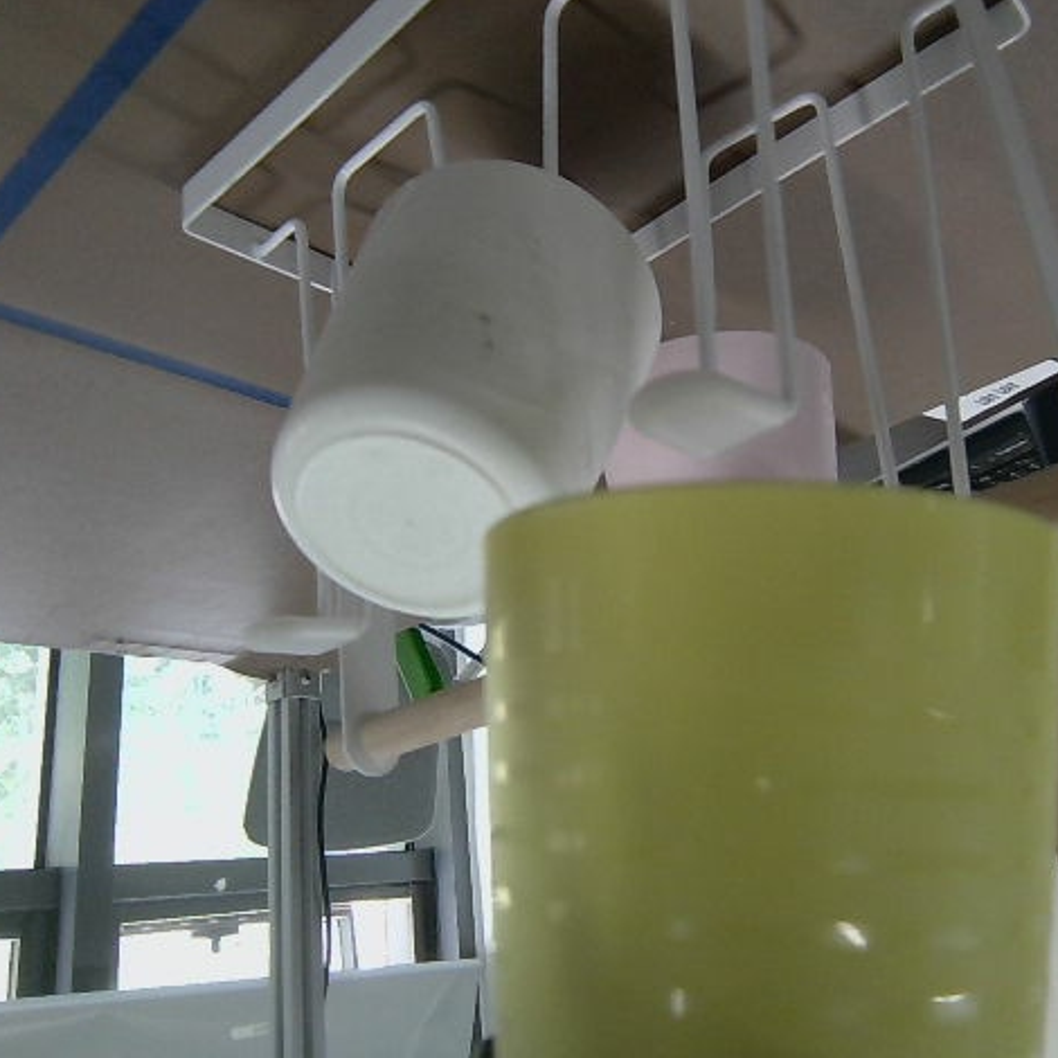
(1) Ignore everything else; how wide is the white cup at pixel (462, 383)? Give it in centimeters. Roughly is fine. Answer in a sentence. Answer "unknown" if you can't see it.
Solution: For the white cup at pixel (462, 383), the width is 6cm.
